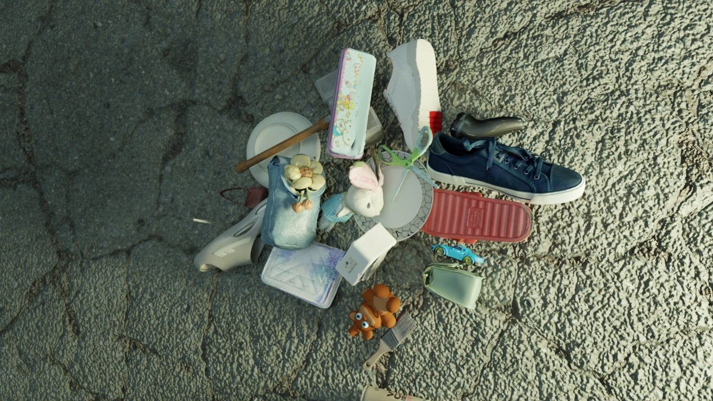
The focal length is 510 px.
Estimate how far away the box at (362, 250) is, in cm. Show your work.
Edge pixels: (386, 229), (344, 278)
Real size parallel to the image plane ~ 12.8 cm
Size in pixels = sqrt((386 - 344)**2 + (278 - 229)**2) = 65 px
Distance from the camera = focal length * real size / size in pixels = 510 * 12.8 / 65 = 100.4 cm
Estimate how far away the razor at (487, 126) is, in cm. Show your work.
Edge pixels: (451, 123), (523, 128)
Real size parallel to the image plane ~ 14.3 cm
Size in pixels = sqrt((523 - 451)**2 + (128 - 123)**2) = 72 px
Distance from the camera = focal length * real size / size in pixels = 510 * 14.3 / 72 = 101.3 cm
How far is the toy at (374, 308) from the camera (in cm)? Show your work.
Edge pixels: (369, 288), (369, 340)
Real size parallel to the image plane ~ 10.5 cm
Size in pixels = 340 - 288 = 52 px
Distance from the camera = focal length * real size / size in pixels = 510 * 10.5 / 52 = 103.0 cm
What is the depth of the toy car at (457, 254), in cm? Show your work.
Edge pixels: (431, 245), (483, 262)
Real size parallel to the image plane ~ 10.8 cm
Size in pixels = sqrt((483 - 431)**2 + (262 - 245)**2) = 55 px
Distance from the camera = focal length * real size / size in pixels = 510 * 10.8 / 55 = 100.1 cm
